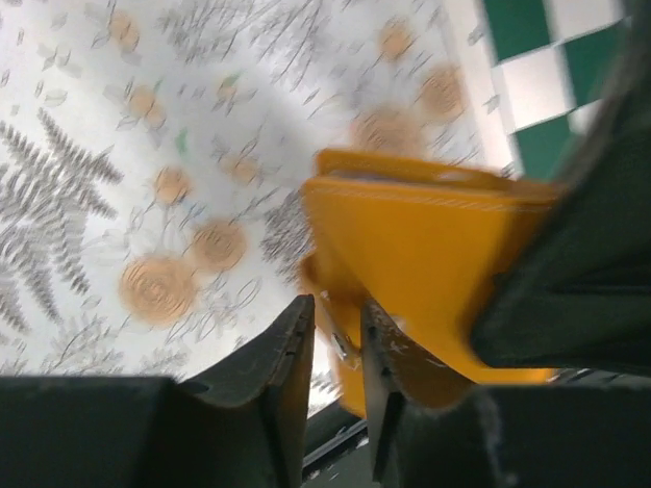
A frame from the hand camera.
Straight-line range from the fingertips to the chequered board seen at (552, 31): 0.200 m.
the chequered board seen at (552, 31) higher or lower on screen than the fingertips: Higher.
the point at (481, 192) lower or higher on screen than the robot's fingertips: Higher.
